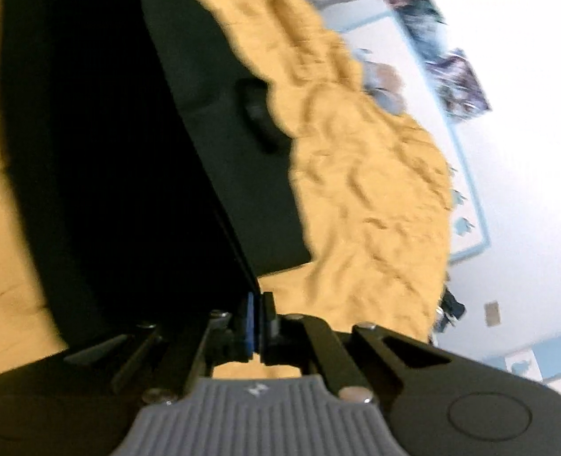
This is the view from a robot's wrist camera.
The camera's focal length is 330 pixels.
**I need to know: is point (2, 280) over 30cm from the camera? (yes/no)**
No

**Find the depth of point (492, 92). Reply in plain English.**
Seen from the camera, point (492, 92) lies at a depth of 165.2cm.

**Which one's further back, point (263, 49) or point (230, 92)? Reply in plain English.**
Given point (263, 49) and point (230, 92), the farther one from the lens is point (263, 49).

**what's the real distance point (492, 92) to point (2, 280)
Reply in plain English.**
The distance from point (492, 92) to point (2, 280) is 229.9cm.

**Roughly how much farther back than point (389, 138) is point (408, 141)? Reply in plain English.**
The difference in camera distance, point (408, 141) minus point (389, 138), is 25.3cm.

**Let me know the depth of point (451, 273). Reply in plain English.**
The camera is separated from point (451, 273) by 198.6cm.

